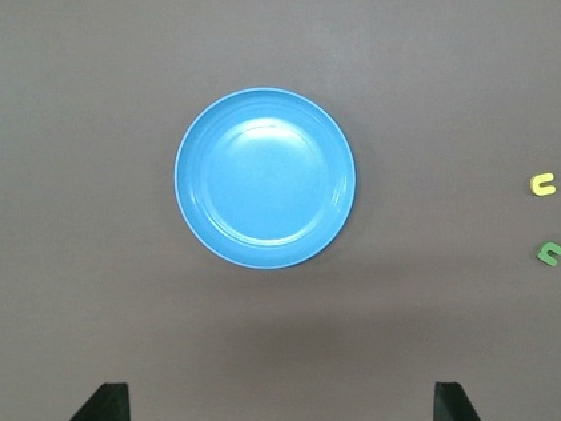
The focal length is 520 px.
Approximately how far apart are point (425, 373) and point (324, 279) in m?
0.16

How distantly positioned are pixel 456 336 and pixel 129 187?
41.3cm

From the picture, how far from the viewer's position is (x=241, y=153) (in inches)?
22.83

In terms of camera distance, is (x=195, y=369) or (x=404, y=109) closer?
(x=404, y=109)

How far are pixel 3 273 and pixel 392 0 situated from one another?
547mm

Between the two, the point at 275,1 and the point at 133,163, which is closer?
the point at 275,1

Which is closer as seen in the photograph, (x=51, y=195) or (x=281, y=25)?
(x=281, y=25)

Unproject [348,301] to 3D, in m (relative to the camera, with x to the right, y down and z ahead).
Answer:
(0.079, 0.105, 0.595)

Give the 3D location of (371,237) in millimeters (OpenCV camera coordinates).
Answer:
(103, 31, 582)

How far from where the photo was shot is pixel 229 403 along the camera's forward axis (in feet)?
2.05

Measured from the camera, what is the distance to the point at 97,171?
0.60m

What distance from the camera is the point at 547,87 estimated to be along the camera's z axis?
0.54 metres

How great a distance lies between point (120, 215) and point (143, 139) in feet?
0.30

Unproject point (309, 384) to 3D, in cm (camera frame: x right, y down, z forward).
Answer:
(3.5, 20.5, 61.2)

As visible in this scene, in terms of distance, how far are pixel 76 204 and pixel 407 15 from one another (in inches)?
16.92

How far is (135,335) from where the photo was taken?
2.054 ft

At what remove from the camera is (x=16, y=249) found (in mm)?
627

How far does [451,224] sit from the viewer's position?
571 millimetres

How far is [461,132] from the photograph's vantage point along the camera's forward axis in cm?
55.7

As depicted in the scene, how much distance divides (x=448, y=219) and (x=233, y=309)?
268mm

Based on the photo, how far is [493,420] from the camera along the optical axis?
1.952ft
